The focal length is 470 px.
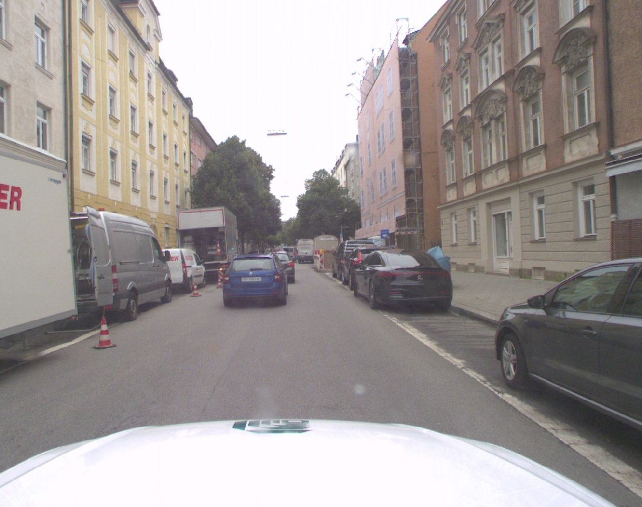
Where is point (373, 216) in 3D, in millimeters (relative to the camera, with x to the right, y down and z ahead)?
(4594, -3435, 44715)

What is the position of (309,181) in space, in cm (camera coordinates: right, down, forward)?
(-170, -912, 6038)

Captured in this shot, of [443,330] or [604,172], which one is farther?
[604,172]

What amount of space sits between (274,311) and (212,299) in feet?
13.5

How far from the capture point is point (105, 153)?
2489cm

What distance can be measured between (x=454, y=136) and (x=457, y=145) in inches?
22.0

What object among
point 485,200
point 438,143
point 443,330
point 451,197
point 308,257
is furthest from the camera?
point 308,257

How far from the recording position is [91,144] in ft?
76.6

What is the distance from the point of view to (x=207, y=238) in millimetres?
26030

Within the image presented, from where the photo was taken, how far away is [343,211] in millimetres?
58355

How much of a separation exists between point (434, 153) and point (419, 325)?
24.6m

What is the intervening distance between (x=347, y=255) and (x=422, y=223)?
14939 mm

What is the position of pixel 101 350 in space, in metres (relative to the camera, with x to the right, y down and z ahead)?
(-3.67, 1.60, 7.41)

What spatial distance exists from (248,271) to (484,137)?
14.9 m

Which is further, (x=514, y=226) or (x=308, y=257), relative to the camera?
(x=308, y=257)

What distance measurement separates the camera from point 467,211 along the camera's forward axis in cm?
2504

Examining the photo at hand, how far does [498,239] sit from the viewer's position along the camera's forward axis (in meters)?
22.4

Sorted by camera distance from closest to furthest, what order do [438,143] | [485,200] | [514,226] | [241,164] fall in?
[514,226] < [485,200] < [438,143] < [241,164]

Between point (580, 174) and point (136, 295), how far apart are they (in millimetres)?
13656

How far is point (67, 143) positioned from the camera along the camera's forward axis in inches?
800

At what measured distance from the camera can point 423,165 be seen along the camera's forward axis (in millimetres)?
32368

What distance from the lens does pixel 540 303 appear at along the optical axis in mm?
4829

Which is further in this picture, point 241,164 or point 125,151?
point 241,164
